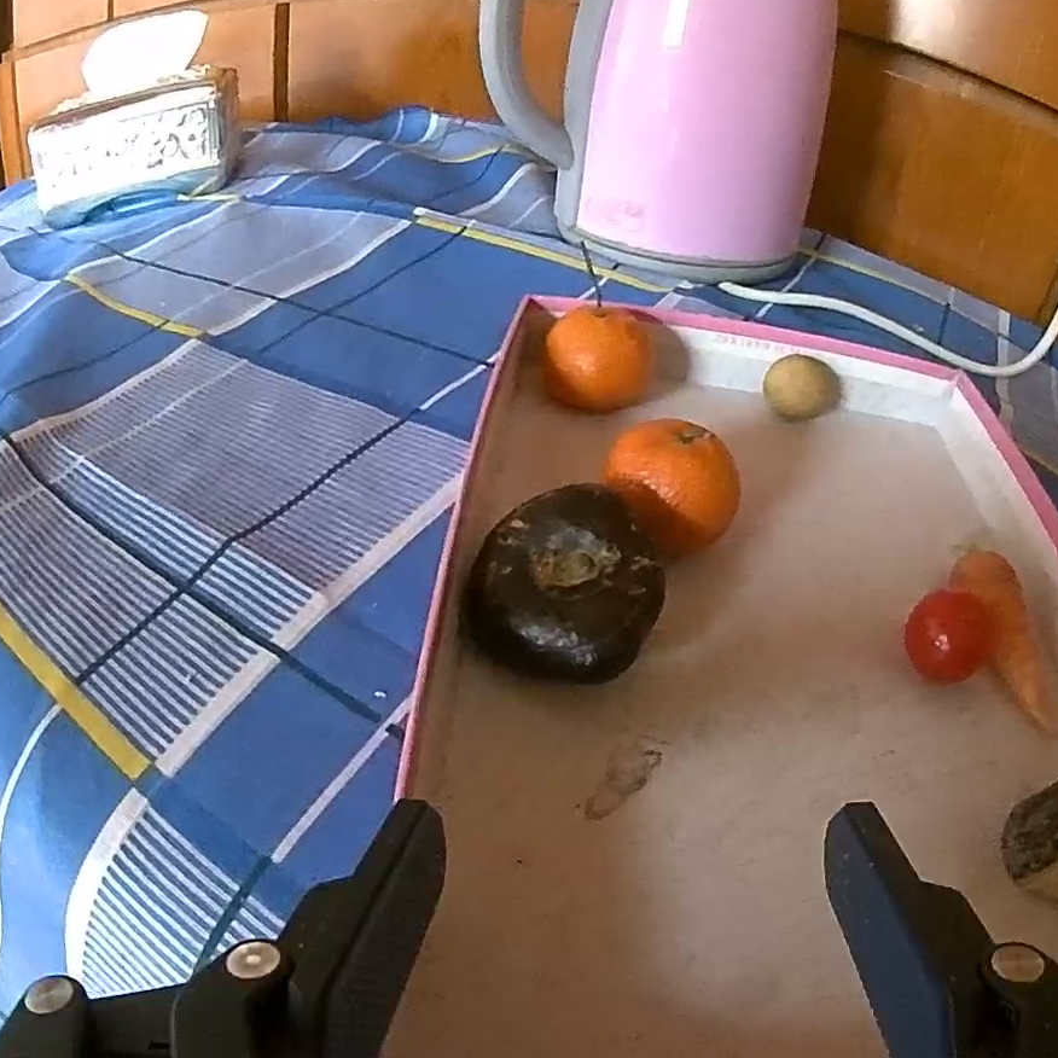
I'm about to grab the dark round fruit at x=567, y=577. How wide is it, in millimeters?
46 millimeters
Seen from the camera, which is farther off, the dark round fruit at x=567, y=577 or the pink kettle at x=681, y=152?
the pink kettle
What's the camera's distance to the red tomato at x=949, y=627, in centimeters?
18.8 centimeters
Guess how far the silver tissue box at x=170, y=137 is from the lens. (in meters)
0.399 meters
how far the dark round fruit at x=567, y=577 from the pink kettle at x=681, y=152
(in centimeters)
27.1 centimeters
